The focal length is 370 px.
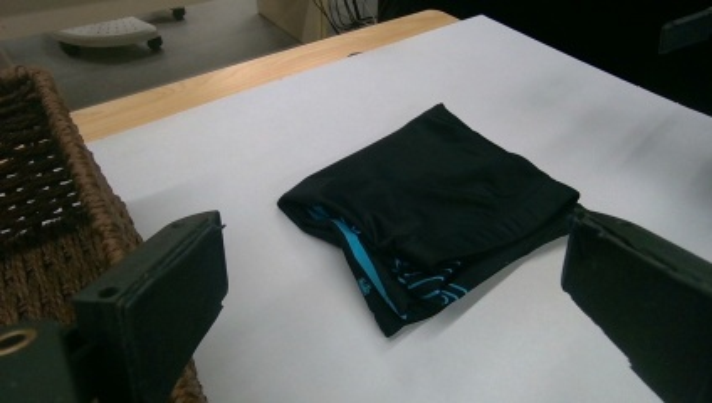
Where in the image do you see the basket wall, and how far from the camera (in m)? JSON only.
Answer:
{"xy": [51, 183], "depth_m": 0.252}

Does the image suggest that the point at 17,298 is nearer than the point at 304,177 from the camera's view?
Yes

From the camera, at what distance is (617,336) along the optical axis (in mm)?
74

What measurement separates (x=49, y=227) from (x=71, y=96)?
59.13 inches

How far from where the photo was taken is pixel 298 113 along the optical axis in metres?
0.40

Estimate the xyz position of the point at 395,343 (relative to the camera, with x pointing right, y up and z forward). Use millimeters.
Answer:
(25, -92, 237)

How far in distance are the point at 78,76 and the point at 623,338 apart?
1.95 meters

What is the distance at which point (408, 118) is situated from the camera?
1.340ft

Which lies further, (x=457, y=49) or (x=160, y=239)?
(x=457, y=49)

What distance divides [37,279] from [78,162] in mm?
133

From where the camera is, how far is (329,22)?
5.743ft

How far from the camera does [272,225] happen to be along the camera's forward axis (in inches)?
11.63

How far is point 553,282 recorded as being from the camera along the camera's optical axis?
0.28 metres

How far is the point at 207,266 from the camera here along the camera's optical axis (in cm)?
8.0

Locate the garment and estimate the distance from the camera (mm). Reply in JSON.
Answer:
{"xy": [437, 202], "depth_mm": 294}

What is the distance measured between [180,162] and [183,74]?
1448 millimetres

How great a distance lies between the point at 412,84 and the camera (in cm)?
45.6

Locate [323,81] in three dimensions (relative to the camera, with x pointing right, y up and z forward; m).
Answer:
(-0.041, 0.148, 0.447)

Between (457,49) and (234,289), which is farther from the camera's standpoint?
(457,49)
